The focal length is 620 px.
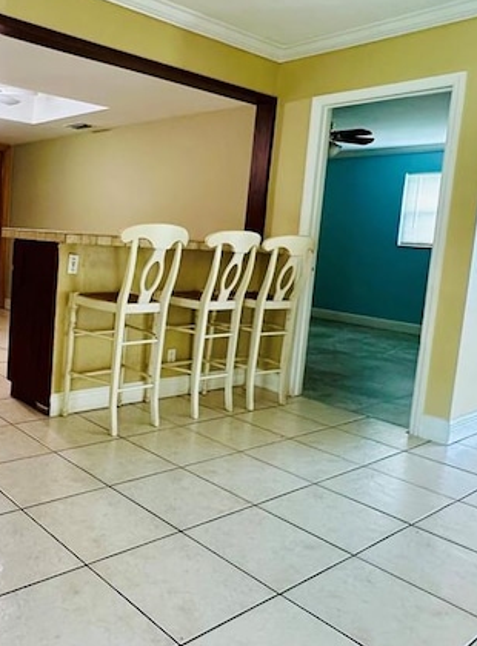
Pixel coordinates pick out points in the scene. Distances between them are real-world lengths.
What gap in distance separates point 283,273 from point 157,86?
5.84ft

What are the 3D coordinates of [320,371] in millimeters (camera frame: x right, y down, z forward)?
(715, 456, 5824)

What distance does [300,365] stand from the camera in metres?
4.74

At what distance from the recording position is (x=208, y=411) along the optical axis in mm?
4053

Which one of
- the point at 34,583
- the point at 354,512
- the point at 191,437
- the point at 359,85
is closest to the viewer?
the point at 34,583

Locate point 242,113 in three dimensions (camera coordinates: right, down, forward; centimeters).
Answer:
(0, -177, 537)

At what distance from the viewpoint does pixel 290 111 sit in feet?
15.3

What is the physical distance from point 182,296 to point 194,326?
29 centimetres

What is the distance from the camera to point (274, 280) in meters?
4.61

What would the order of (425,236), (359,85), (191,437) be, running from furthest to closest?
(425,236)
(359,85)
(191,437)

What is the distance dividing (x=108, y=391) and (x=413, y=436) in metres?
1.91

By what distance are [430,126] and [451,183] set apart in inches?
147

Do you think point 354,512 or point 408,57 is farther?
point 408,57

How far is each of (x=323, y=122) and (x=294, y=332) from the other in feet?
4.89

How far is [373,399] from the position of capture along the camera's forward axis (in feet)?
16.0

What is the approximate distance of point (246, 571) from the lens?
82.4 inches

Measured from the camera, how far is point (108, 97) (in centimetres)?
521

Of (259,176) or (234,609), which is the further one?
(259,176)

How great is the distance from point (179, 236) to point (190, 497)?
1510mm

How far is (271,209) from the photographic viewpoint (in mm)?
4772

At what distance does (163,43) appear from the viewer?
3.91 meters

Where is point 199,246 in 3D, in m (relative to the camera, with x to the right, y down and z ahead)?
(-0.27, -0.47, 3.89)

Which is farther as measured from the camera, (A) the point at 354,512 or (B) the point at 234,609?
(A) the point at 354,512
